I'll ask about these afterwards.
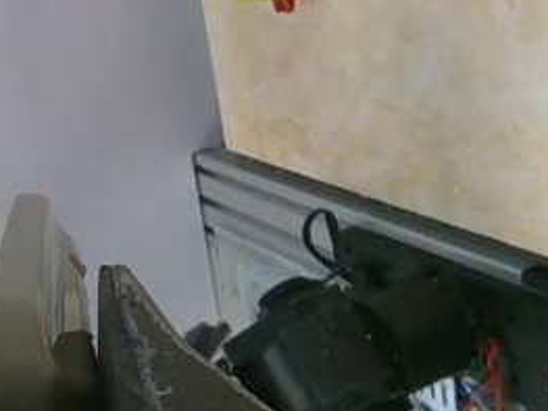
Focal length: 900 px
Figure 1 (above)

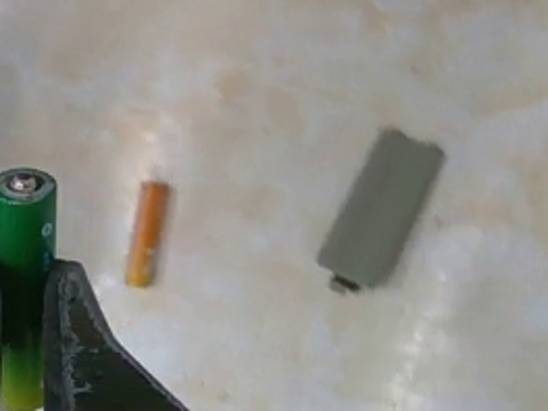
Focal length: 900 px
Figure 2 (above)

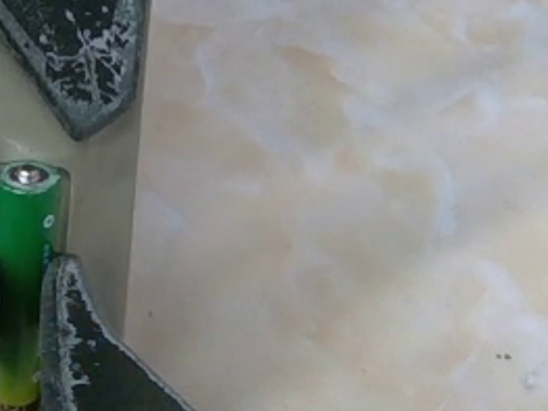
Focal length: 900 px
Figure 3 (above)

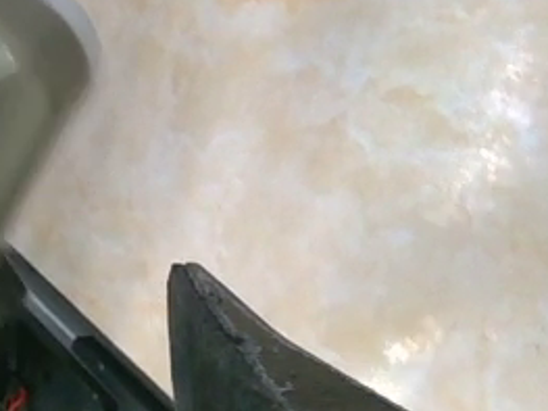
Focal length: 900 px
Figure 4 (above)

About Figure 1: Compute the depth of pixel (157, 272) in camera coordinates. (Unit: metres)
That's 0.838 m.
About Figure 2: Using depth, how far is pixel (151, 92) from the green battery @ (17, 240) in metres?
My estimate is 0.258 m.
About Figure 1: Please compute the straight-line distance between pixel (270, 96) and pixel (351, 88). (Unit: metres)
Roughly 0.097 m in a straight line.
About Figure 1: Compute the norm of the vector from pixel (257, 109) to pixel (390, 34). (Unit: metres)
Around 0.174 m, point to point.
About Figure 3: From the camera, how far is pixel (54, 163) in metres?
Roughly 0.145 m.
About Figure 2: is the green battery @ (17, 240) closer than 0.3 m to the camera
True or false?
True.
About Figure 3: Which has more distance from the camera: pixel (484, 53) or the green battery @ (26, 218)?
That's pixel (484, 53).
